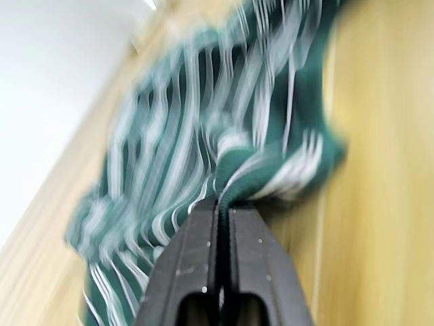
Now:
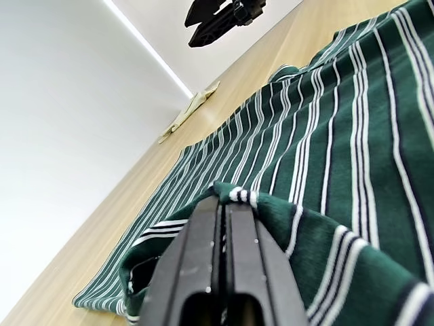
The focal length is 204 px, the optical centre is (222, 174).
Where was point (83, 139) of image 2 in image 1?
[54, 71]
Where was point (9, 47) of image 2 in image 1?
out of view
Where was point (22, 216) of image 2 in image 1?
[10, 149]
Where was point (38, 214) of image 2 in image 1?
[25, 148]
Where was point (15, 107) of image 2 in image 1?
out of view
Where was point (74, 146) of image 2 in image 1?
[47, 78]
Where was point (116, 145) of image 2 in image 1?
[89, 77]
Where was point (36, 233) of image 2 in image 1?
[28, 165]
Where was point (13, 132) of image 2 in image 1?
out of view
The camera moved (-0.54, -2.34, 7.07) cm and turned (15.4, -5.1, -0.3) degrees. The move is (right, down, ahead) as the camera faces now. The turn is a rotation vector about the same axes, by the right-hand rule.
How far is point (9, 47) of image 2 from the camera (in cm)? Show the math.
In image 1: out of view, so can't triangulate
Estimated depth: about 61.4 cm
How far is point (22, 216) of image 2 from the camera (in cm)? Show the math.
In image 1: (10, 149)
Lens distortion: small
With the camera's turn undone = (10, 149) rotated by (-15.4, 5.1, 0.3) degrees = (44, 203)
Parallax in x = 44 - 22 = 22 px
Pixels from centre = 44 - 222 = -178 px
Depth = (focal length * move right - pixels from centre * move ahead) / parallax = (204 * (-0.54) - (-178) * 7.07) / 22 = (-110.16 - (-1258.46)) / 22 = 1148.3 / 22 = 52.2 cm
